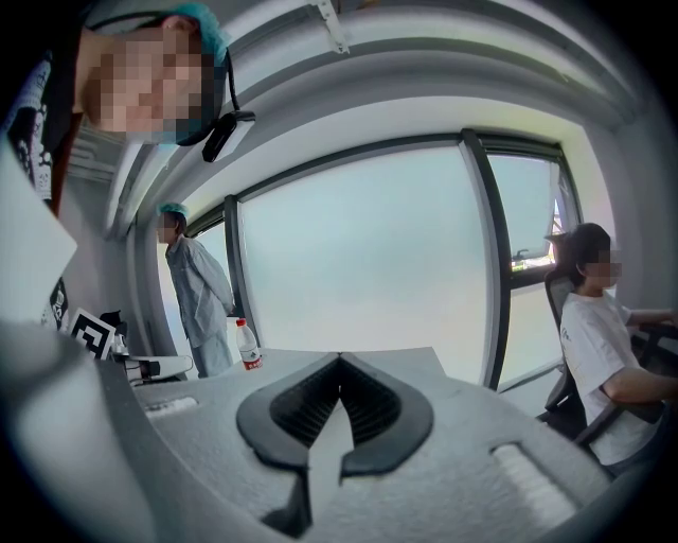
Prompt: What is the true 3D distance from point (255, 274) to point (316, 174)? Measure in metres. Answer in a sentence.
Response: Point (255, 274) and point (316, 174) sit about 0.823 metres from each other.

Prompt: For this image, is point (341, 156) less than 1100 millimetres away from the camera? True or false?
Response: True

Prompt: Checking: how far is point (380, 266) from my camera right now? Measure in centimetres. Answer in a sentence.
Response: Looking through the camera, point (380, 266) is about 89.5 centimetres away.

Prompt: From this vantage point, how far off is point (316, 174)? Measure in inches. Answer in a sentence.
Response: The camera sees point (316, 174) at a depth of 37.2 inches.

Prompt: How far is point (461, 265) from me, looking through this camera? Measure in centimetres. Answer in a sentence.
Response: Point (461, 265) is at a depth of 78.3 centimetres.

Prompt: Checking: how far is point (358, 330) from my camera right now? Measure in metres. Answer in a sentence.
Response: Point (358, 330) has a depth from the camera of 0.958 metres.

